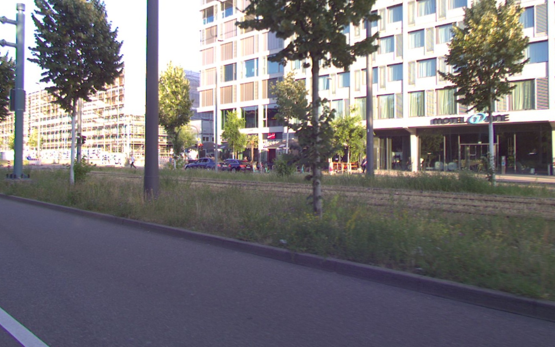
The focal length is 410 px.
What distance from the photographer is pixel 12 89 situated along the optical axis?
2004cm

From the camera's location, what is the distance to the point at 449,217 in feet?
25.8

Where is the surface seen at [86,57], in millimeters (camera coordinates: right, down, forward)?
(-6325, -3740, 13044)

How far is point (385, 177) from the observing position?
1720 centimetres

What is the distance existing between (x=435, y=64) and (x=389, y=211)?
1266 inches

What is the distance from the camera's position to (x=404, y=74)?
38445 mm

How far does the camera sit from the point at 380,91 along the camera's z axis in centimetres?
4013

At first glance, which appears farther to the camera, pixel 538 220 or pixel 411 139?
pixel 411 139

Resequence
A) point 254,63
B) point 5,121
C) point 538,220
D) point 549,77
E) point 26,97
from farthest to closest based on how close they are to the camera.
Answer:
point 254,63, point 549,77, point 5,121, point 26,97, point 538,220

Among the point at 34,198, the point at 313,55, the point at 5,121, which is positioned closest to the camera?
the point at 313,55

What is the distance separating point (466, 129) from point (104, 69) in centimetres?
3307

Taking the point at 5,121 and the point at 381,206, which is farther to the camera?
the point at 5,121

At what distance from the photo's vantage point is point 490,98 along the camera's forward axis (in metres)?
15.2

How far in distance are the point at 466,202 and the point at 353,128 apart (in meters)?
22.5

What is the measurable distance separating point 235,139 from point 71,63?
3184 centimetres

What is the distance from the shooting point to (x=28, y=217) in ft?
30.7

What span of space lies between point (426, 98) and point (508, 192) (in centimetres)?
2602

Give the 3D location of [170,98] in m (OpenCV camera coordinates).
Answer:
(-7.47, -5.09, 27.78)

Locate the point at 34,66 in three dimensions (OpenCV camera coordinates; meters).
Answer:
(-8.33, -3.56, 13.49)

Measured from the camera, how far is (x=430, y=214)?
7927mm

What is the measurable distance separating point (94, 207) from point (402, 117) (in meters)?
34.2

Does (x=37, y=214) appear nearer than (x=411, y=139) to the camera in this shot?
Yes

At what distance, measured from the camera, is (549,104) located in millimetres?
31301
